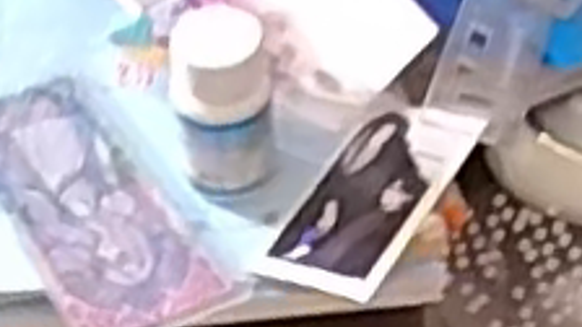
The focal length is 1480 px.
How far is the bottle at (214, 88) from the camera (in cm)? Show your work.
Edge pixels: (220, 3), (220, 196)
Physical size ≈ 6.6 cm
Size in the image = 196 − 3 = 193 px
Depth = focal length × physical size ÷ size in the image = 1480 × 6.6 ÷ 193 = 50.6 cm
